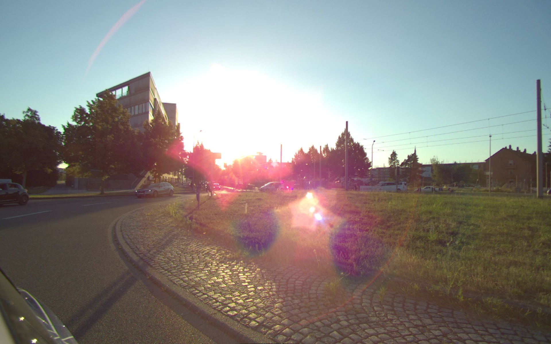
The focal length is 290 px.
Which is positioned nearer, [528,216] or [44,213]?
[528,216]

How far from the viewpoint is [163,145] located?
4411 centimetres

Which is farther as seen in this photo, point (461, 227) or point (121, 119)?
point (121, 119)

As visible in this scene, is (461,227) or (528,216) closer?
(461,227)

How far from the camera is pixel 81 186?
57236 mm

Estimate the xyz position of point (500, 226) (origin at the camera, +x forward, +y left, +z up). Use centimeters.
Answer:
(693, -554, -131)

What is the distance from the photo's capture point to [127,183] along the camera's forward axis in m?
63.6

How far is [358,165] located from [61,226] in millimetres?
65841

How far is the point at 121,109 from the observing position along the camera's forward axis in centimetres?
3950

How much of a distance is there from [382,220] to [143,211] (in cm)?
1058

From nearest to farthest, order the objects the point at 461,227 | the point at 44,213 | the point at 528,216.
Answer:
1. the point at 461,227
2. the point at 528,216
3. the point at 44,213

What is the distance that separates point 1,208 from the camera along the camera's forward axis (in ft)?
54.2

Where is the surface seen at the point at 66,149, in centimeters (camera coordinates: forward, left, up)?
(3373, 2410, 244)

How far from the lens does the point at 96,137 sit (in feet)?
118

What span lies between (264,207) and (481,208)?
815cm

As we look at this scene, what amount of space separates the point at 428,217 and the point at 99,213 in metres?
13.3

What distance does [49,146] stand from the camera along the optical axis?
29.8 metres

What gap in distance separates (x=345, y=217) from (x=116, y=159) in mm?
35390

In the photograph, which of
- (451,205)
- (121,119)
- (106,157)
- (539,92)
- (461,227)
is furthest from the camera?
(121,119)

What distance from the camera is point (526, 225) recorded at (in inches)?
280

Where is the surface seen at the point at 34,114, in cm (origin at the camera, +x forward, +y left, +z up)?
(2951, 2442, 567)

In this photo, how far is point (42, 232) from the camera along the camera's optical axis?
8.18 m

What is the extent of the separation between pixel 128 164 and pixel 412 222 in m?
39.0
